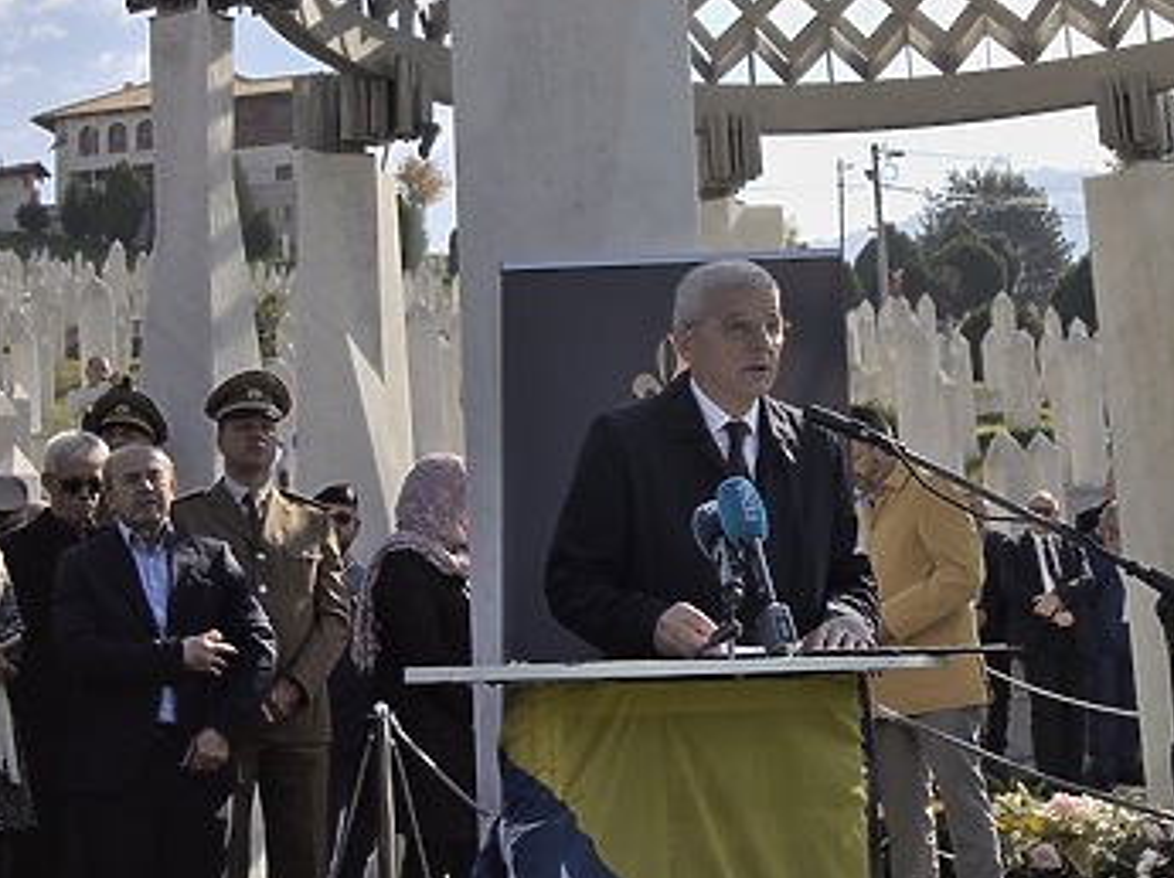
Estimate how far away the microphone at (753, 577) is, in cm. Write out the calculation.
Edges: (729, 477), (771, 655)
Physical size across the view ≈ 33.6 cm
Size in the image = √((771 - 729)² + (655 - 477)²) = 183 px
Focal length ≈ 1940 px
Depth = focal length · physical size / size in the image = 1940 · 33.6 / 183 = 356.2 cm
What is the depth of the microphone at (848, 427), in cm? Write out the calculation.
Edges: (802, 409), (895, 432)
Physical size across the view ≈ 21.8 cm
Size in the image = √((895 - 802)² + (432 - 409)²) = 96 px
Depth = focal length · physical size / size in the image = 1940 · 21.8 / 96 = 440.5 cm
